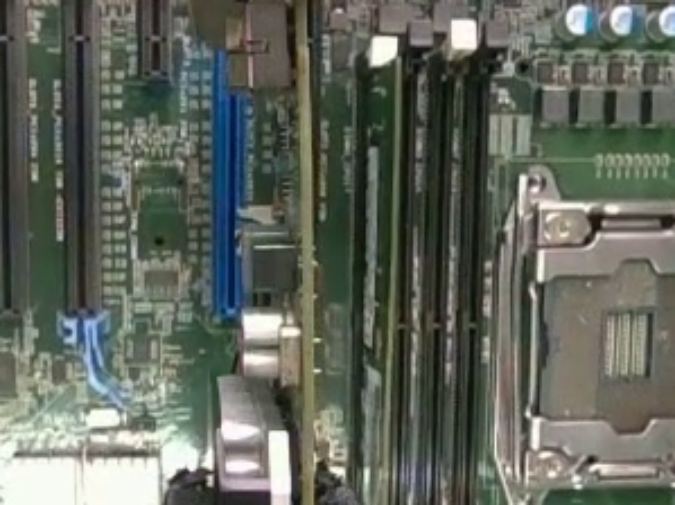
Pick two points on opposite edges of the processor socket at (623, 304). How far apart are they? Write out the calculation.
True size ≈ 8.3 cm
Edge pixels: (622, 484), (625, 200)
Size in pixels = √((625 − 622)² + (484 − 200)²) = 284 px
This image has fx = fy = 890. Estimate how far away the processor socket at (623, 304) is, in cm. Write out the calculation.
Depth = focal length × true size / size in pixels = 890 × 8.3 / 284 = 26.0 cm
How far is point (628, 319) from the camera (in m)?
0.256
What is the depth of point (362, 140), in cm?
24.9
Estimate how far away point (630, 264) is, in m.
0.253
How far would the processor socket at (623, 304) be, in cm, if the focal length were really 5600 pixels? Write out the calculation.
Depth = focal length × true size / size in pixels = 5600 × 8.3 / 284 = 163.7 cm
